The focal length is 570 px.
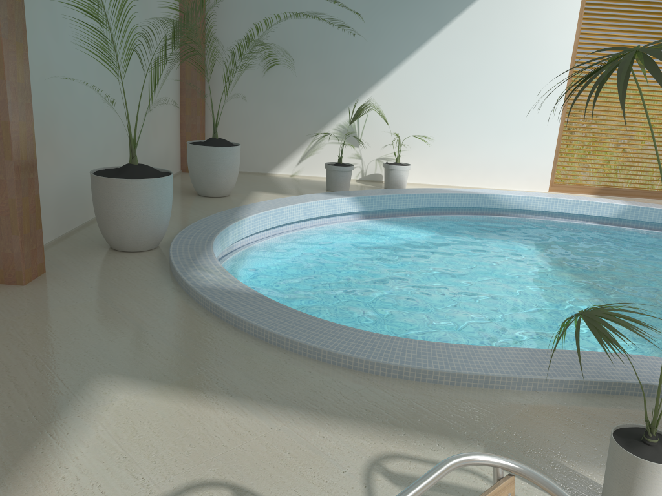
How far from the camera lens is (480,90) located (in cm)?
859

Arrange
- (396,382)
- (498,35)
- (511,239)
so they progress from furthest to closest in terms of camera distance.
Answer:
1. (498,35)
2. (511,239)
3. (396,382)

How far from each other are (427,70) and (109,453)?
7.50m

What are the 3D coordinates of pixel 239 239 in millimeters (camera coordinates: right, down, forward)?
(-930, -89, 5828)

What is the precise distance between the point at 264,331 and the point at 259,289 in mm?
1578

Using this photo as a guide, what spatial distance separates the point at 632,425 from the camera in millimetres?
2157

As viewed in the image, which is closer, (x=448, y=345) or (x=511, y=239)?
(x=448, y=345)

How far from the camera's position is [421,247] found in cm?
651

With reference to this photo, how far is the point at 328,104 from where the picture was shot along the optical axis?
28.6 feet

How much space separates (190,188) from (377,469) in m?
5.86

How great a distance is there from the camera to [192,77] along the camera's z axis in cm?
833

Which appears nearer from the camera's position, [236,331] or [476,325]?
[236,331]

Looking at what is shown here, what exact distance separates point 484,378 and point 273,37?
22.5ft

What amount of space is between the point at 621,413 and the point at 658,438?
2.94 ft

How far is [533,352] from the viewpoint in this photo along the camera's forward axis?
3259 mm

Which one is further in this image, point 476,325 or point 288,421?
point 476,325

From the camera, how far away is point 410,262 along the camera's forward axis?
19.4 feet

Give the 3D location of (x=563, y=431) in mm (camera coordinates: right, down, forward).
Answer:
(1077, 852, 2656)

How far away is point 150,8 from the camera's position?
6.91 metres

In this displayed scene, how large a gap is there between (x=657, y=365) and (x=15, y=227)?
406 cm

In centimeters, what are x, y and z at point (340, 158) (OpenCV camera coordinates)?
(13, -125, 801)

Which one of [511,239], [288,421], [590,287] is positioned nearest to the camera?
[288,421]

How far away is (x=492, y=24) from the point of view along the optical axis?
8332mm
